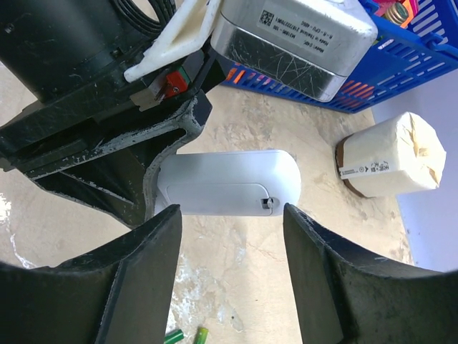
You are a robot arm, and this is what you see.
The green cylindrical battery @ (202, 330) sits 0.220 m from the gripper's fingertips.
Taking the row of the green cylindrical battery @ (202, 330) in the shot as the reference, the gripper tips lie above it.
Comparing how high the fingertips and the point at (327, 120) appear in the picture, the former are lower.
